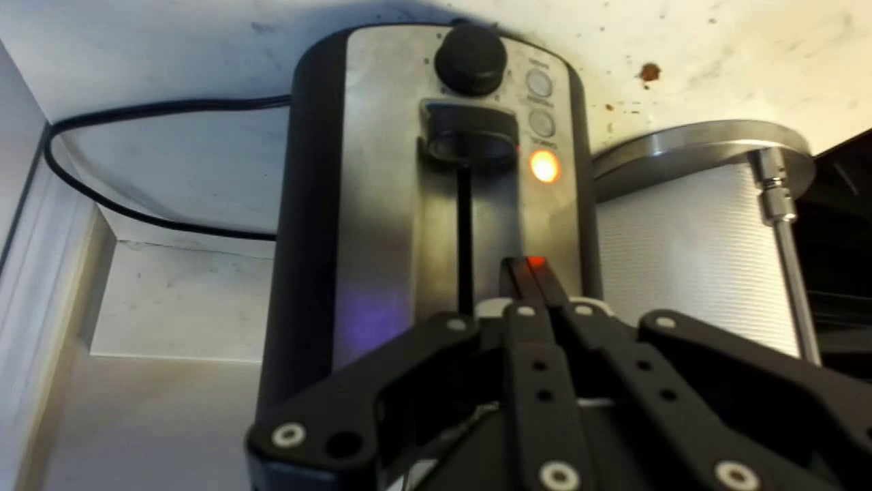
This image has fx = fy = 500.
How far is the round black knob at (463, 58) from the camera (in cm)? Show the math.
True span: about 2.9 cm
Endpoints: (436, 51), (505, 69)
Span in the image = sqrt((505 - 436)^2 + (69 - 51)^2) = 71 px
Depth = focal length * true span / span in the image = 500 * 2.9 / 71 = 20.4 cm
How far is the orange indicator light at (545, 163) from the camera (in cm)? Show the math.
True span: about 1.5 cm
Endpoints: (545, 149), (545, 183)
Span in the image = 183 - 149 = 34 px
Depth = focal length * true span / span in the image = 500 * 1.5 / 34 = 22.1 cm
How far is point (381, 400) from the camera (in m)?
0.096
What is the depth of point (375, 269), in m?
0.179
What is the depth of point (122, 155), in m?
0.343
